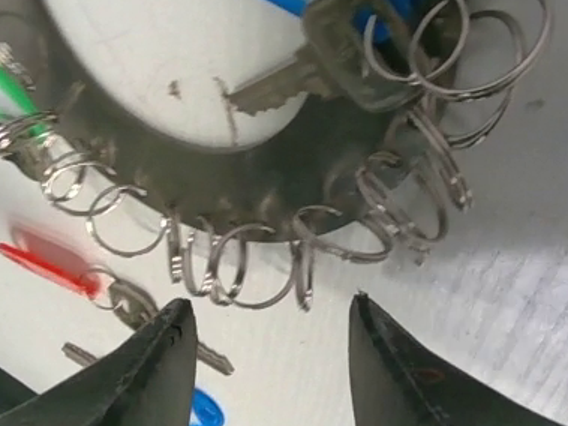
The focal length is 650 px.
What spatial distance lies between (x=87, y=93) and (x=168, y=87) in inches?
1.27

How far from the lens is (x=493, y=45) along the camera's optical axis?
114 millimetres

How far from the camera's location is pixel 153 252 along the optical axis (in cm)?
21.1

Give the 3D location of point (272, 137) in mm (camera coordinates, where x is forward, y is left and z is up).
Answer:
(154, 3, 18)

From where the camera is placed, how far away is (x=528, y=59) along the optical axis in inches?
4.39

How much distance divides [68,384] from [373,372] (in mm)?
48

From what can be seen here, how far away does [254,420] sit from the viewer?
9.49 inches

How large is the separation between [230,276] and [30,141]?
0.081m

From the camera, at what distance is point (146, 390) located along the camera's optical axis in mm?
90

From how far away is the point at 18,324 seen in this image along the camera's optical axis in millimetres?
315

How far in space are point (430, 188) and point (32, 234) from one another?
0.173 m

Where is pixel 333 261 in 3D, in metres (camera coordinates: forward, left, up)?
(0.167, -0.013, -0.013)

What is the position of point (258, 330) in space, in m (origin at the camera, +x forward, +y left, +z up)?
(0.205, 0.008, -0.037)

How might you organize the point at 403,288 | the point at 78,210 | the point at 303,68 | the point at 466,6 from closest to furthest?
1. the point at 466,6
2. the point at 303,68
3. the point at 403,288
4. the point at 78,210

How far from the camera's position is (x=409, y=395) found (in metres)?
0.087

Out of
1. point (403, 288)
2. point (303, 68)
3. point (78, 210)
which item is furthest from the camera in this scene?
point (78, 210)

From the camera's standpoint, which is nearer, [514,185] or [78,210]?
[514,185]

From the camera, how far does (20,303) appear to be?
298mm

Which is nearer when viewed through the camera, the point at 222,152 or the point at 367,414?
the point at 367,414

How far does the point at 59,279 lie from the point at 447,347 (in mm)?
154

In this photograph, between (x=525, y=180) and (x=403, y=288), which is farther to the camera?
(x=403, y=288)

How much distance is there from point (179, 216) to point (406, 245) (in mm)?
73

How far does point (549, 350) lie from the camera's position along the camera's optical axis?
0.145 m
